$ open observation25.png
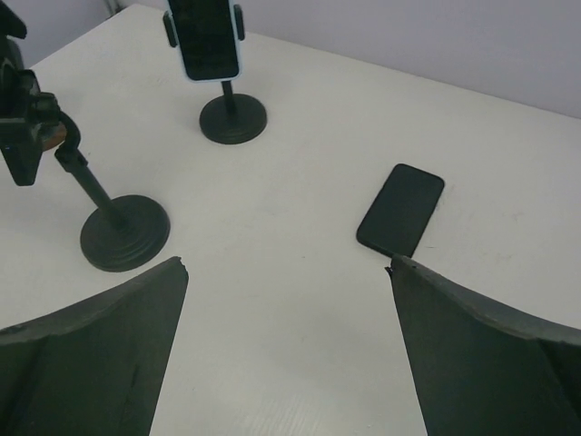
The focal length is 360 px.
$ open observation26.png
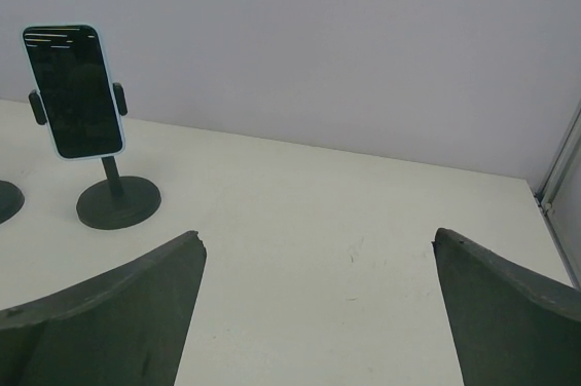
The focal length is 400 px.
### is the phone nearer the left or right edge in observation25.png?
right

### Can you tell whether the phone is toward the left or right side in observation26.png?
left

